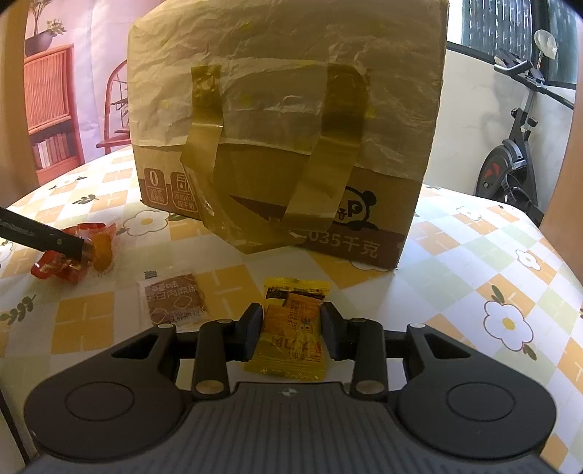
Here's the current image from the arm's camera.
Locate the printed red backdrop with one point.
I don't see a printed red backdrop.

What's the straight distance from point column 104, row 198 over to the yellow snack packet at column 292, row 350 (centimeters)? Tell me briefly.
Just about 34.4 centimeters.

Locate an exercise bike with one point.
column 510, row 164

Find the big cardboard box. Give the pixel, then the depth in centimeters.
column 284, row 109, 17.7 centimeters

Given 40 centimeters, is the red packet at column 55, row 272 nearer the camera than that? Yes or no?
yes

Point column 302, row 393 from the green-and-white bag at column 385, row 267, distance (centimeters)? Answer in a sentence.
No green-and-white bag in view, so I can't say.

